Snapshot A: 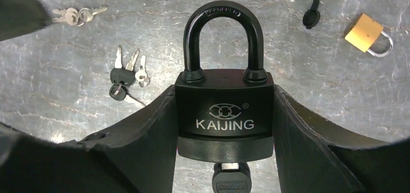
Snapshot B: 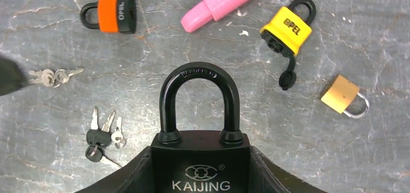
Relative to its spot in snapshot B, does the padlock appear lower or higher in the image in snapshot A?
higher
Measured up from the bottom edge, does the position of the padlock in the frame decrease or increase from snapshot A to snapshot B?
decrease
